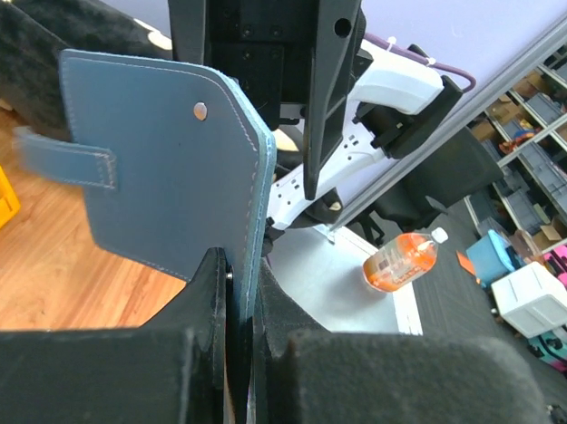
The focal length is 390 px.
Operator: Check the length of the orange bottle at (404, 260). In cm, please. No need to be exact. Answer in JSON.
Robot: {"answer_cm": 21}
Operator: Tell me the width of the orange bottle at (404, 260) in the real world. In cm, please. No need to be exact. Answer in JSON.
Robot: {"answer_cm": 10}
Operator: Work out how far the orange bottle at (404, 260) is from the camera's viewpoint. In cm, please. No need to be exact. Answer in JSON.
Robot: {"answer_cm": 87}
